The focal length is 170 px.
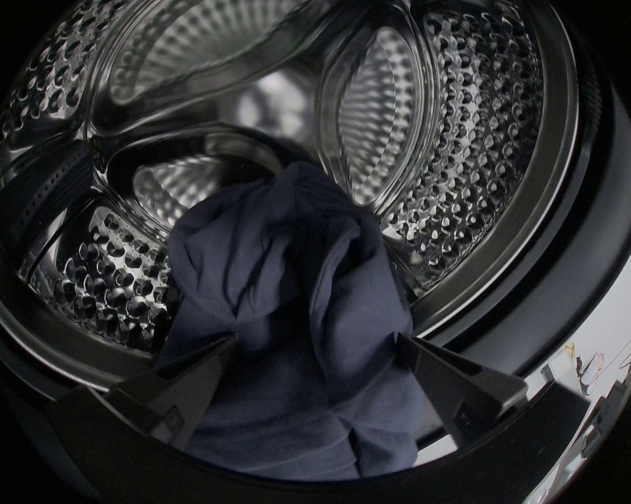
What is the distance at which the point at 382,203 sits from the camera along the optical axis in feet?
0.993

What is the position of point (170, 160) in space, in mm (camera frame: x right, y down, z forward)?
(-174, -110, 153)

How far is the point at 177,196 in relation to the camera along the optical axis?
195 millimetres

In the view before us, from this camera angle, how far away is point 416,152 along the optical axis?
25.2 cm

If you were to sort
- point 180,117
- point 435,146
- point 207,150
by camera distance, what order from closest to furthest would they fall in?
point 180,117, point 207,150, point 435,146

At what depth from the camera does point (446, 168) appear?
206mm

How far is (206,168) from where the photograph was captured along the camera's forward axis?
0.582 ft

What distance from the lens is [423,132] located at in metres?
0.225

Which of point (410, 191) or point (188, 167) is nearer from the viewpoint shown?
point (188, 167)

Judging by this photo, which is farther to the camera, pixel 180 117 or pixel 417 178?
pixel 417 178

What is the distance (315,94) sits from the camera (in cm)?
13.5

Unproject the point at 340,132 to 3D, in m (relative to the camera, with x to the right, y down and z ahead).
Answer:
(0.033, -0.147, 0.184)

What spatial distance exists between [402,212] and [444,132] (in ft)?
0.509

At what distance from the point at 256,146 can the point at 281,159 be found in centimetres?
3.2

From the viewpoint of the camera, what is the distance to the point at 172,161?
155 mm

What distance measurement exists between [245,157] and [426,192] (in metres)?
0.275

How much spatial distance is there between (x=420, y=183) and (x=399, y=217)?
71 millimetres
